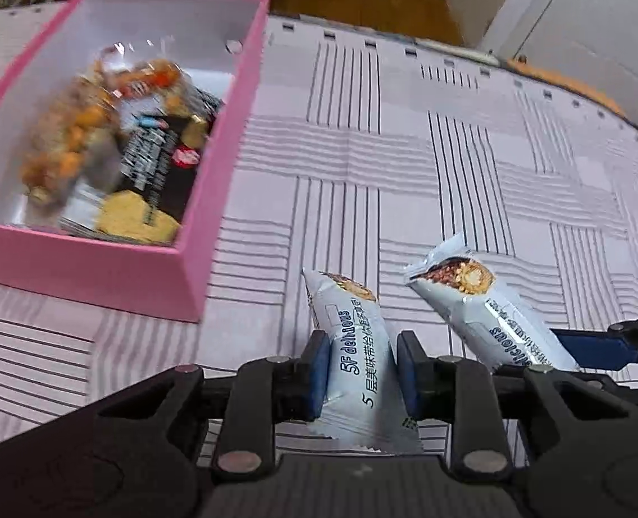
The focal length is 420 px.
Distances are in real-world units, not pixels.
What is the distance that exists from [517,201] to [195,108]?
0.329 meters

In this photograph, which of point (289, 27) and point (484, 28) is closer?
point (289, 27)

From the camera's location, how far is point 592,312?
35.7cm

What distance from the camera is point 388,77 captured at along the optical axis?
464mm

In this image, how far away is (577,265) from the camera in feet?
1.249

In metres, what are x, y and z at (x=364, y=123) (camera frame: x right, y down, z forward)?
(0.045, -0.141, 0.417)

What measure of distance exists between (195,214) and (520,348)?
17.4 centimetres

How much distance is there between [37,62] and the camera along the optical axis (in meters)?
0.283

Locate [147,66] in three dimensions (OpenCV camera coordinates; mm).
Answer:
(-166, -178, 343)

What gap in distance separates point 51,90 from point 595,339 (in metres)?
0.467

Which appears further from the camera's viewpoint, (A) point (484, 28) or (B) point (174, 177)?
(A) point (484, 28)

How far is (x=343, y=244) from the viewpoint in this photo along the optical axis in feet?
1.136

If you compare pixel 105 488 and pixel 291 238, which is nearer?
pixel 105 488

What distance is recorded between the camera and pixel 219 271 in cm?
32.0

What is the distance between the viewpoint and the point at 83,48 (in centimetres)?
35.8

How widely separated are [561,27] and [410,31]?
55.3cm

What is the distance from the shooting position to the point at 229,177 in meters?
0.339

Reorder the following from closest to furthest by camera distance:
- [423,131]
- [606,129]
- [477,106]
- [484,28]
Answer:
[423,131]
[477,106]
[606,129]
[484,28]

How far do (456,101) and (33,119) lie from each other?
0.466 meters

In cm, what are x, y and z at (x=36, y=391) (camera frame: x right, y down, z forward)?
(-21.0, 9.8, 24.5)

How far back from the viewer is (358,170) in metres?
0.386

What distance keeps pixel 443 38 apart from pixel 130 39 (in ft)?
4.271

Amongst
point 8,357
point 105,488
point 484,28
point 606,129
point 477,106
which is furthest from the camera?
point 484,28
